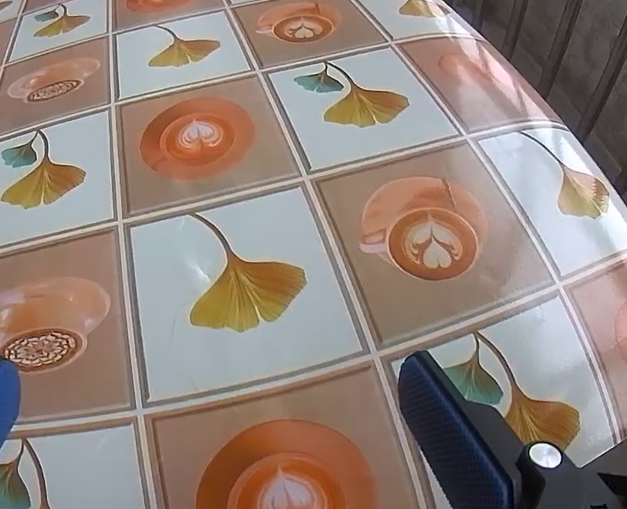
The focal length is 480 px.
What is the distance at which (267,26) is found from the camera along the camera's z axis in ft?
1.078

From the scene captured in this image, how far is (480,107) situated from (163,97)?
0.664ft

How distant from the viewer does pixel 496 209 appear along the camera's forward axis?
23.4cm

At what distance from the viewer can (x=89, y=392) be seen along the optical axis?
17.5 centimetres

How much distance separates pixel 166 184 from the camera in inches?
9.42

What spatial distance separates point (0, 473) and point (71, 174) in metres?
0.167

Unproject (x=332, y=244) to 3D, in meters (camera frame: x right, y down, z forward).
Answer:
(0.009, -0.004, 0.223)

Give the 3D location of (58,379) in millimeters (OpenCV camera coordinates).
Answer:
(-106, 55, 176)

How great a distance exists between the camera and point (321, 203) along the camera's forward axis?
23.6 cm

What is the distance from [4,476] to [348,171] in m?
0.219

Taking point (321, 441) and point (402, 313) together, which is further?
point (402, 313)

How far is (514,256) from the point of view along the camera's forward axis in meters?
0.219

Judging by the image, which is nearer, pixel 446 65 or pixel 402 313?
pixel 402 313

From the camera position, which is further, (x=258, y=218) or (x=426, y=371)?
(x=258, y=218)

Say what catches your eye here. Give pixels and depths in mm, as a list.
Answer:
- table (209, 170): 246 mm

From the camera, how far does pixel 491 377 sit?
0.188m

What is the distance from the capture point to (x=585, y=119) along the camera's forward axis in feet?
2.858

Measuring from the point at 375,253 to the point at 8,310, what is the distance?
0.177 meters
